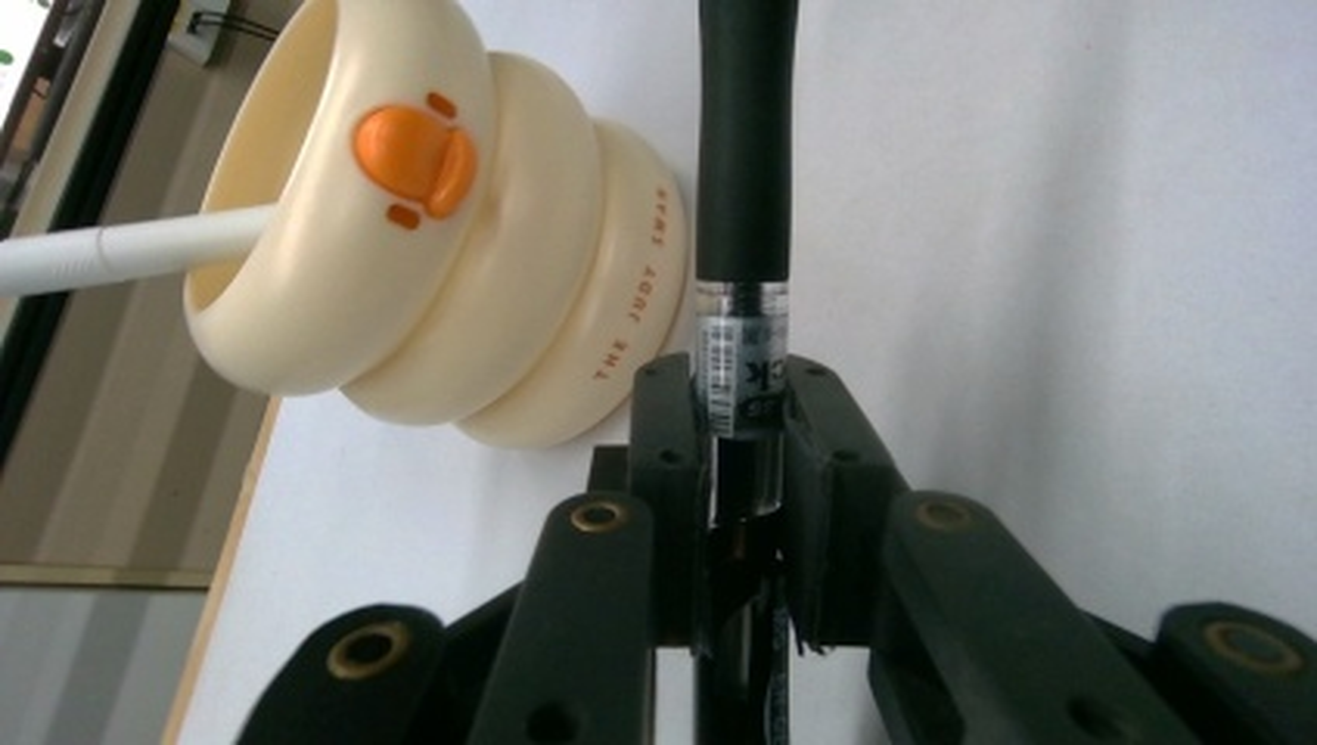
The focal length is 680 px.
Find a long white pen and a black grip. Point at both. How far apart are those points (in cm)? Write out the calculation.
Long white pen: at (69, 259), depth: about 15.2 cm
Black grip: at (737, 240), depth: about 8.3 cm
Offset across the image: about 14.4 cm
Depth offset = 15.2 - 8.3 = 6.9 cm
Straight-line distance = sqrt(offset across the image^2 + depth offset^2) = sqrt(14.4^2 + 6.9^2) = 16.0 cm
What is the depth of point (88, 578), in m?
1.12
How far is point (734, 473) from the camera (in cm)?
8.6
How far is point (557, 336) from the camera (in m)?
0.16
